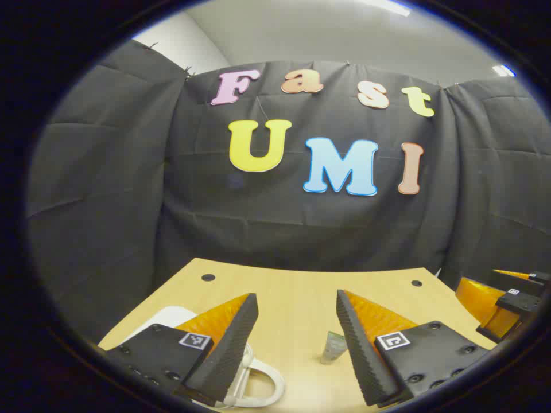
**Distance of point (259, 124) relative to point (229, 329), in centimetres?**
The distance is about 116.9 centimetres.

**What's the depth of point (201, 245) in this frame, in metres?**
It's roughly 1.136 metres from the lens.

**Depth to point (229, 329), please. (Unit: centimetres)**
The camera is 8.6 centimetres from point (229, 329).

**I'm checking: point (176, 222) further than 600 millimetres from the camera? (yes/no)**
Yes.

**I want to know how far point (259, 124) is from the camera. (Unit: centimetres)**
It's about 104.5 centimetres away.

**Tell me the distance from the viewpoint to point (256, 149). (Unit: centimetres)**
Maybe 105.2 centimetres.

